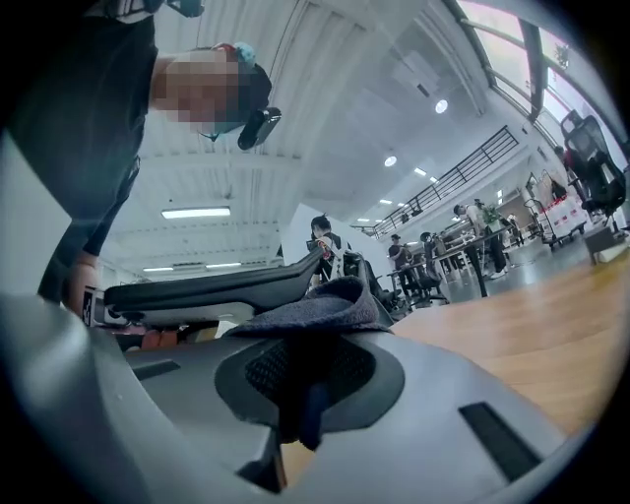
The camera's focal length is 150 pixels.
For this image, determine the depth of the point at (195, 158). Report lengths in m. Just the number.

1.40

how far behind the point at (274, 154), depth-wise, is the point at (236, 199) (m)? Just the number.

0.63

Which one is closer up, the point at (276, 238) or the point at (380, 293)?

point at (380, 293)

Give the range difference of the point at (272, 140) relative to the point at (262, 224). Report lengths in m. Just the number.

-1.90

